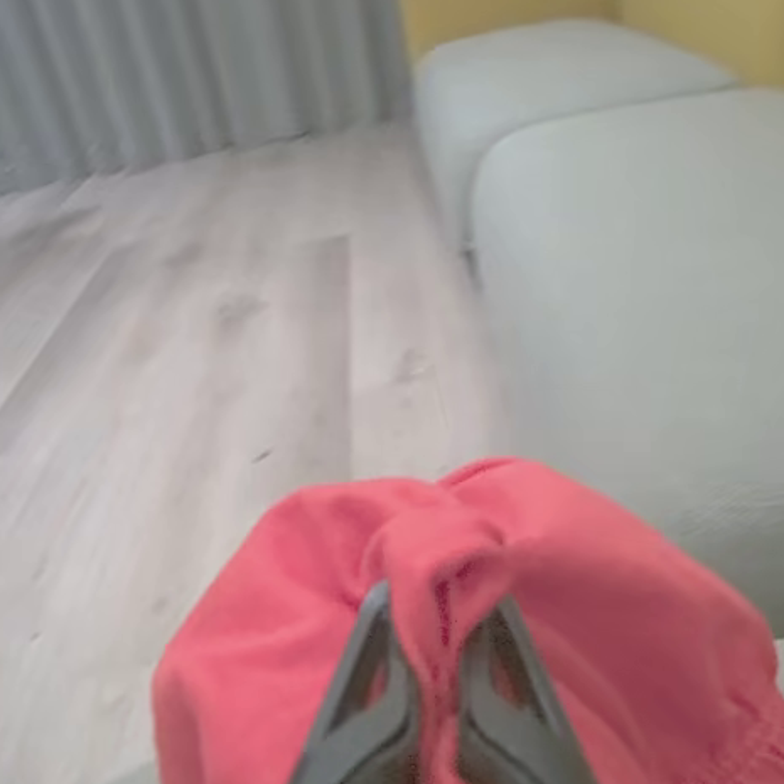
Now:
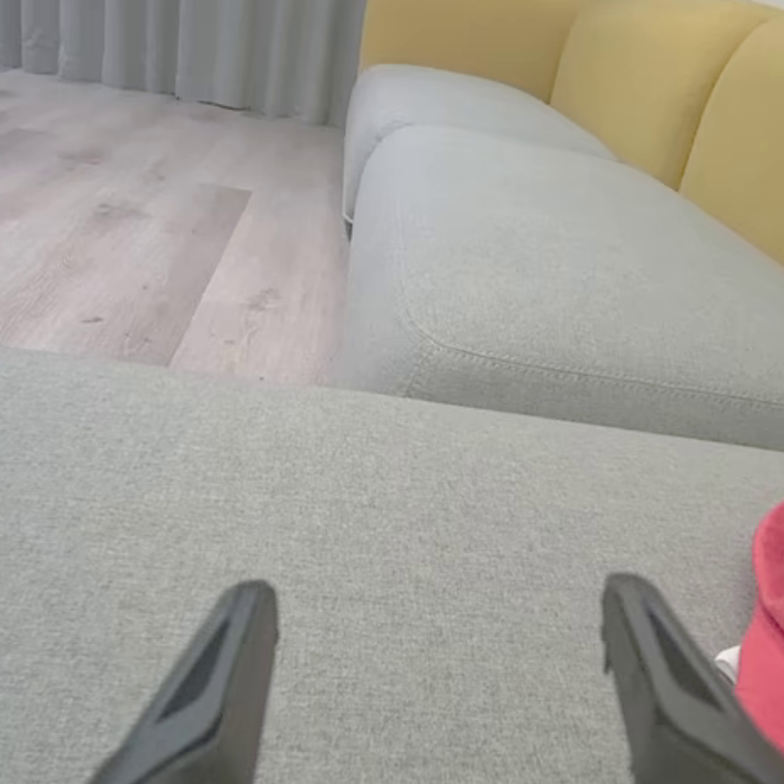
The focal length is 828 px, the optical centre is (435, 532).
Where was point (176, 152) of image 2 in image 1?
[262, 214]
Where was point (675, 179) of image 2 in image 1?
out of view
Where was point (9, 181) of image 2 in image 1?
[129, 314]
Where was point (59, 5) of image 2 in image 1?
[107, 102]
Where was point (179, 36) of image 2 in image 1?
[223, 87]
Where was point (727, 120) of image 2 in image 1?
out of view
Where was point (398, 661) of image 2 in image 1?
out of view
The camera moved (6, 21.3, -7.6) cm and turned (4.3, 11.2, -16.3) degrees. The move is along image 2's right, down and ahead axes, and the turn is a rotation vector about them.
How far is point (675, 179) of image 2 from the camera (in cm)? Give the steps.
Same point in image 1: out of view, so can't triangulate
Depth ≈ 167.5 cm
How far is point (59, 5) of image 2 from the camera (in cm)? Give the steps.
Same point in image 1: (107, 102)
Lens distortion: too large to triangulate
Depth ≈ 317.4 cm
